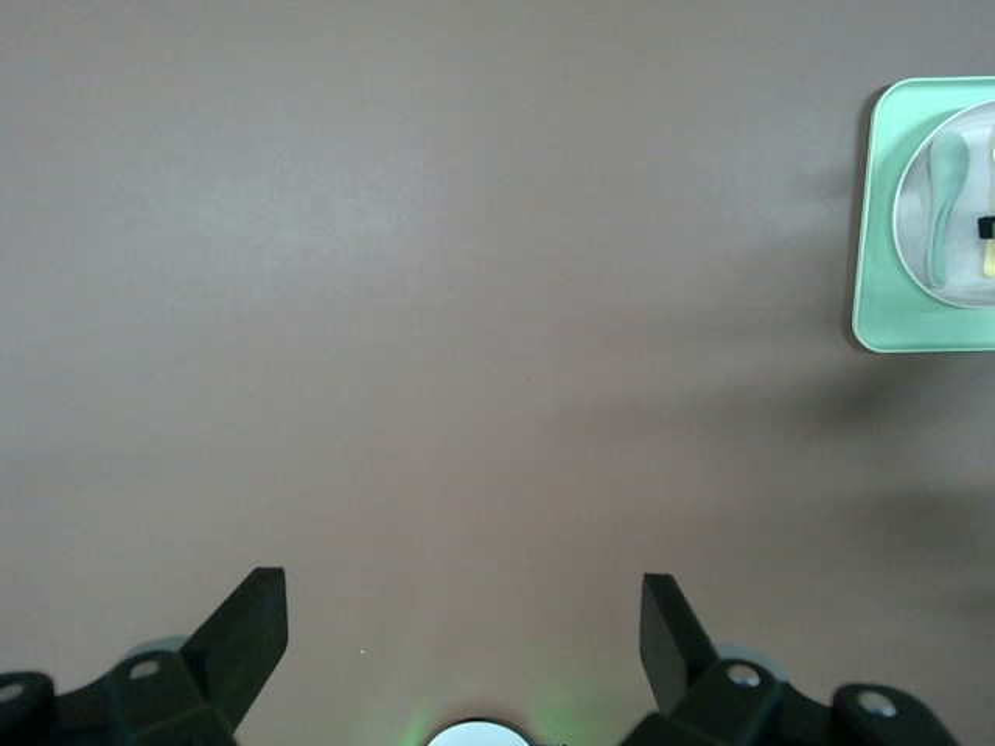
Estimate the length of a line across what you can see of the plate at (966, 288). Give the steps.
True size ≈ 17.1 cm
Edge pixels: (943, 123), (943, 300)
Apparent size = 300 - 123 = 177 px
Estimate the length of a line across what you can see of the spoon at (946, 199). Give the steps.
True size ≈ 14.7 cm
Edge pixels: (944, 285), (949, 131)
Apparent size = √((949 - 944)² + (285 - 131)²) = 154 px
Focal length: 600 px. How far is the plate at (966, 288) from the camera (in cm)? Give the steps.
Depth = focal length × true size / apparent size = 600 × 17.1 / 177 = 58.0 cm
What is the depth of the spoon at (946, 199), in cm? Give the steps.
Depth = focal length × true size / apparent size = 600 × 14.7 / 154 = 57.3 cm
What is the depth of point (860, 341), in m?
0.62
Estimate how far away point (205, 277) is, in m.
0.62
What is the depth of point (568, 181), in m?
0.60
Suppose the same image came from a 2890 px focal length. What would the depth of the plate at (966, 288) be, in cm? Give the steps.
Depth = focal length × true size / apparent size = 2890 × 17.1 / 177 = 279.2 cm
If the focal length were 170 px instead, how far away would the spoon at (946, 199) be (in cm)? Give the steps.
Depth = focal length × true size / apparent size = 170 × 14.7 / 154 = 16.2 cm
